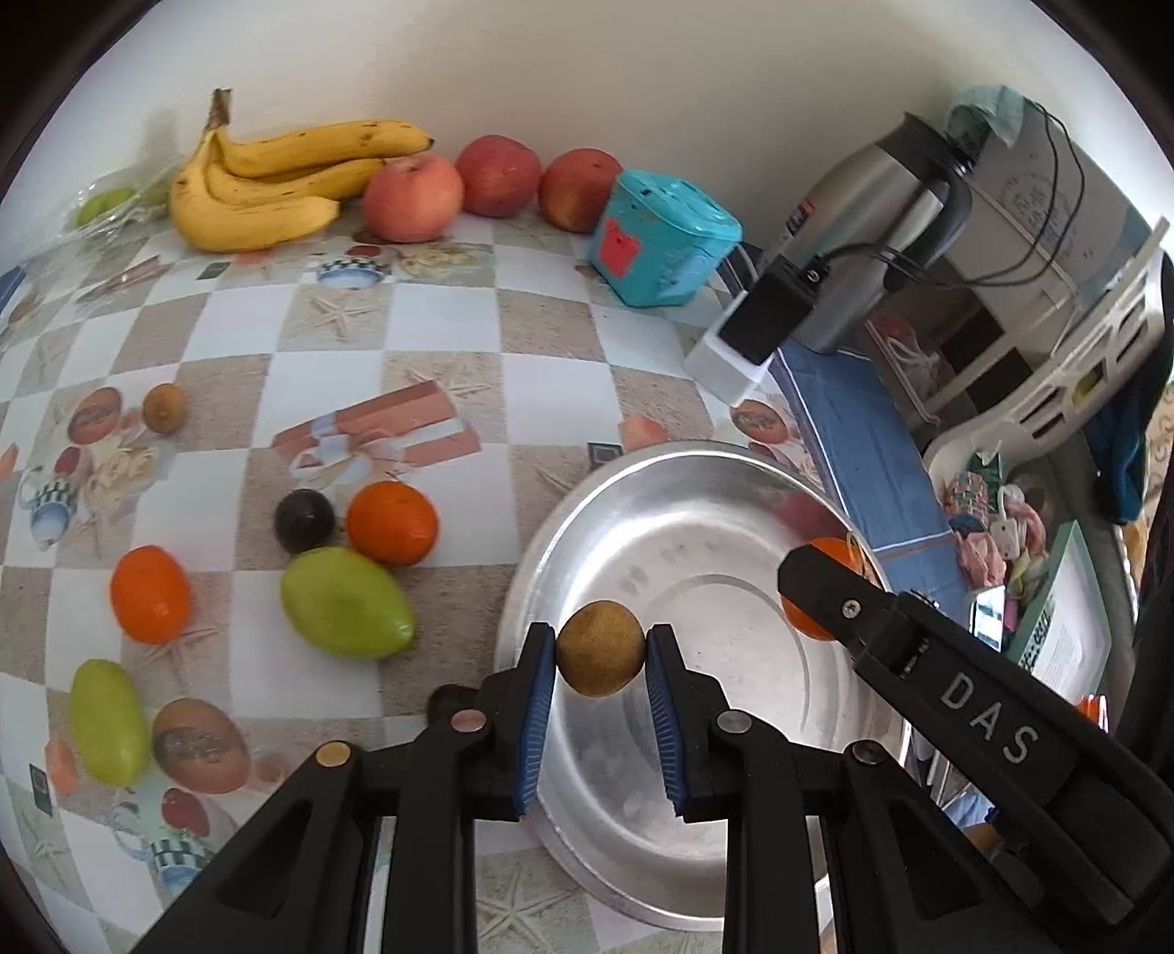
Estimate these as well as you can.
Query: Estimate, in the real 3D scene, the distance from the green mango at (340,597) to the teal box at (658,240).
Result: 27.0 cm
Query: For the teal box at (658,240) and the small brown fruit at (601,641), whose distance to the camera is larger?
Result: the teal box
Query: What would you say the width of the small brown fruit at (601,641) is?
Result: 2.6 cm
